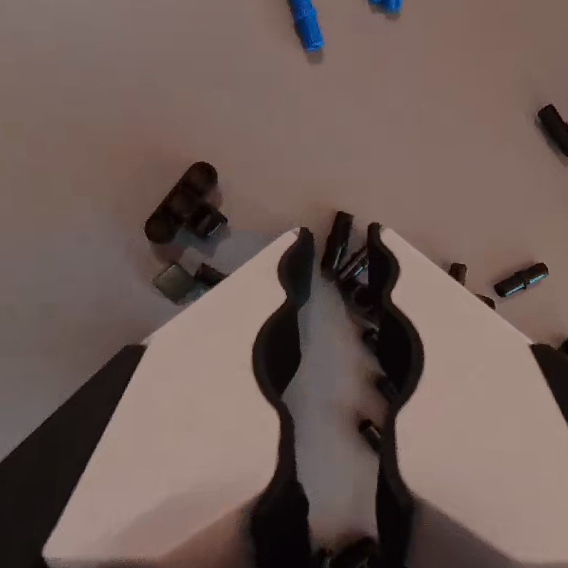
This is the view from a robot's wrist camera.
Quick sanity check: pixel (178, 129) more than 6 cm out from the camera? (yes/no) -> Yes.
Estimate the extra distance from the camera to pixel (469, 162) compared with pixel (426, 484). In centimeters, please. -> 9.2 cm.
camera to pixel (532, 531) distance pls
In centimeters, please. -> 6.3 cm.
which is nearer, pixel (222, 5) or pixel (227, 563) -> Pixel (227, 563).
Length of the straight line joining pixel (178, 129) and pixel (227, 563), in centimeters? -> 10.8 cm.
What depth does the camera see pixel (170, 52) at, in centimeters? -> 14.5 cm.
